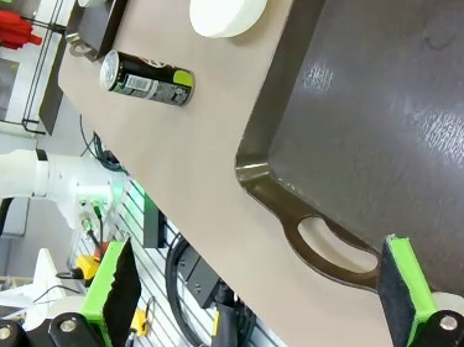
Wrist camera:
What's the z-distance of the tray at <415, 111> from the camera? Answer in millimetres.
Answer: It's about 339 mm away.
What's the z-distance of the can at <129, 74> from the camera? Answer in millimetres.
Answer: It's about 525 mm away.
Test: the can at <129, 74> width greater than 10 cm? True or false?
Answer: False.
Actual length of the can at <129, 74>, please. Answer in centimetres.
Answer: 12.2 cm or so.
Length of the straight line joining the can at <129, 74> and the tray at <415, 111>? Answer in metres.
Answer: approx 0.336 m
